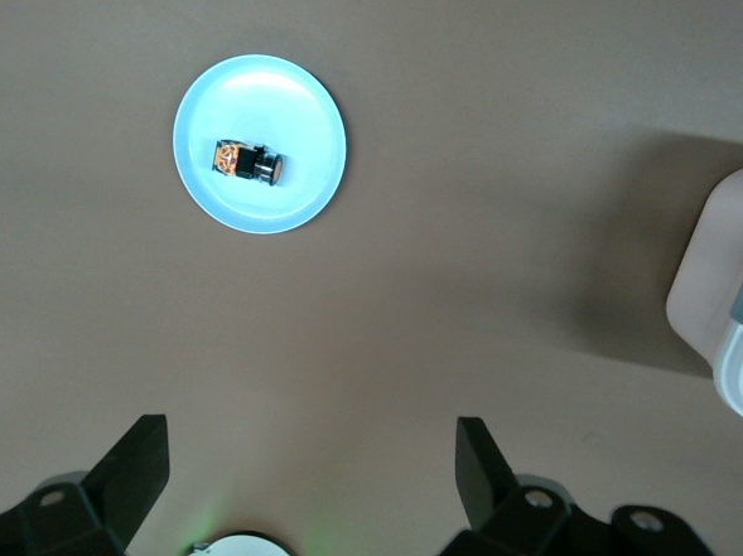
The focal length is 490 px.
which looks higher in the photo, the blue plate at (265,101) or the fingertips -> the blue plate at (265,101)
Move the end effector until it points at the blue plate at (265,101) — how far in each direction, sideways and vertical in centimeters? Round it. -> left: 7 cm; up: 20 cm
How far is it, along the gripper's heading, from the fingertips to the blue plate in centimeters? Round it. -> ~37 cm
